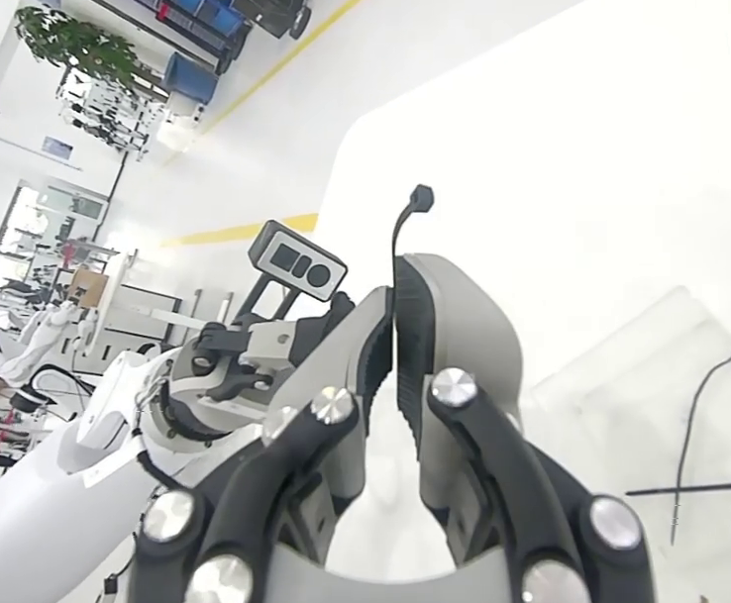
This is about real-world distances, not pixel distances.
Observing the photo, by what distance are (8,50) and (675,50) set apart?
6.49 metres

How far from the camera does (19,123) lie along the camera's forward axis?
5014 millimetres

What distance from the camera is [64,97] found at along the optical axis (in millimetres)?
4998

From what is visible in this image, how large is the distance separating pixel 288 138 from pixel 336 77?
0.52m

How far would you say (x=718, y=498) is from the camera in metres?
0.19

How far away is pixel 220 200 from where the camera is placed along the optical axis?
365.6cm

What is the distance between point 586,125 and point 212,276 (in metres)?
3.17

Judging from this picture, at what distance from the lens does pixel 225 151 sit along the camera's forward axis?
3975 mm

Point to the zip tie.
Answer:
(419,192)

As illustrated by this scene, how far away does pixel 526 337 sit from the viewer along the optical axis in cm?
28.9

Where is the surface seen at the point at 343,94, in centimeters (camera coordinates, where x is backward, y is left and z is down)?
(-235.9, 11.4, -113.4)

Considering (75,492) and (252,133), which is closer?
(75,492)

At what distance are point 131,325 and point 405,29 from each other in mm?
2403

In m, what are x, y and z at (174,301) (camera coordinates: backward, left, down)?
(-3.529, 1.470, -0.013)

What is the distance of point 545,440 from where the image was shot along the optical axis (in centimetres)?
25.8

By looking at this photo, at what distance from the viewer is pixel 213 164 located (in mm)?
4167

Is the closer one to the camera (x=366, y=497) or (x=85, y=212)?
(x=366, y=497)

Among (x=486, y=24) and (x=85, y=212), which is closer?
(x=486, y=24)
